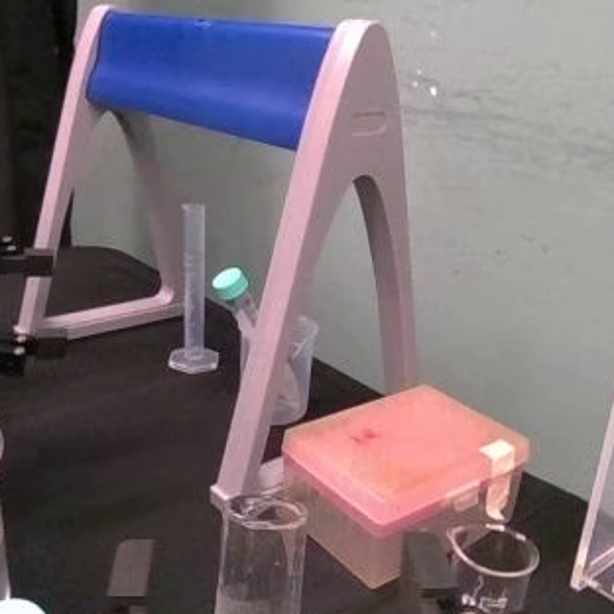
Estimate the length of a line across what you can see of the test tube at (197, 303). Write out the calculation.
Physical span ~ 11.5 cm
Opposite edges: (191, 373), (204, 232)
Span in pixels = sqrt((204 - 191)**2 + (373 - 232)**2) = 142 px
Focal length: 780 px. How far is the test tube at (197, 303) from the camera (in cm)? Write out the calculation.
Depth = focal length * physical span / span in pixels = 780 * 11.5 / 142 = 63.2 cm
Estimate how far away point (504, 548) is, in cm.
37.1
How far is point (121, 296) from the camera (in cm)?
77.3
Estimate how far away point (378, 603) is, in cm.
39.1
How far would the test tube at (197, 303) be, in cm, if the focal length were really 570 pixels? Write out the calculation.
Depth = focal length * physical span / span in pixels = 570 * 11.5 / 142 = 46.2 cm
